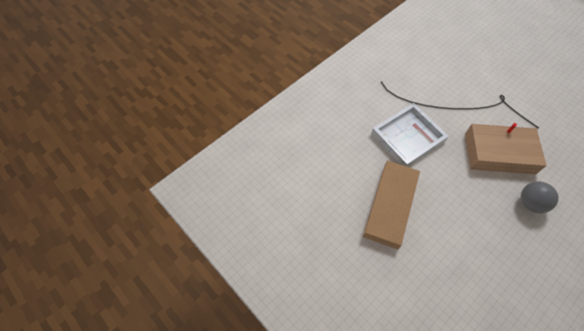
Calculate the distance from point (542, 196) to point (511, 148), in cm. roughly 11 centimeters
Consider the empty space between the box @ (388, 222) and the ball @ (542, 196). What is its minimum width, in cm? roughly 18 centimeters
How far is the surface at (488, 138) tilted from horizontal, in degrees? roughly 0°
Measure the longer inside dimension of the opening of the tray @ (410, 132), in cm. roughly 10 centimeters
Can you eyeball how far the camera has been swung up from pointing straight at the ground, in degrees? roughly 29°
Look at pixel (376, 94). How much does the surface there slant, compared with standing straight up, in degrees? roughly 90°
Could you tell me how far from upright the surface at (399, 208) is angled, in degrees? roughly 90°
